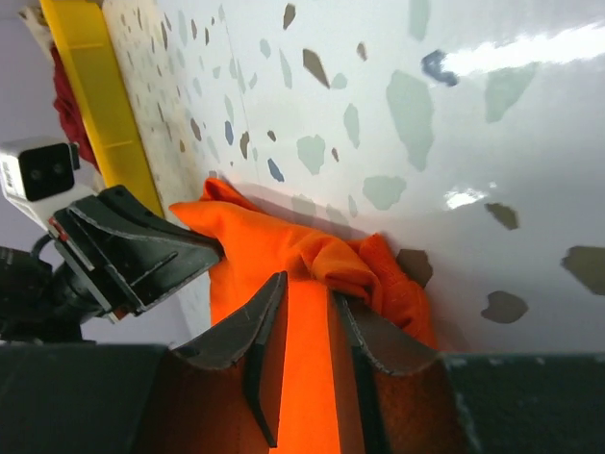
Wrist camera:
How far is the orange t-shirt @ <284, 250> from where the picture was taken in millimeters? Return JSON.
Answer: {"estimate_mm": 169}
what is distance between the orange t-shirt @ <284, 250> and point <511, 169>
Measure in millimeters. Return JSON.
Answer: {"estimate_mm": 105}
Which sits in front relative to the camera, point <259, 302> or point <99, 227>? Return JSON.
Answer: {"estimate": "point <259, 302>"}
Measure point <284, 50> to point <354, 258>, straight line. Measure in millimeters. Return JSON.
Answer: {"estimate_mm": 84}
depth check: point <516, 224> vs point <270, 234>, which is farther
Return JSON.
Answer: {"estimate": "point <270, 234>"}
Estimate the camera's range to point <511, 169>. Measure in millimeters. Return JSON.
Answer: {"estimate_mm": 82}
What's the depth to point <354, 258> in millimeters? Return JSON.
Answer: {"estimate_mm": 131}
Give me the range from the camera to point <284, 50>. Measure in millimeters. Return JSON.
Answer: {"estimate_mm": 145}
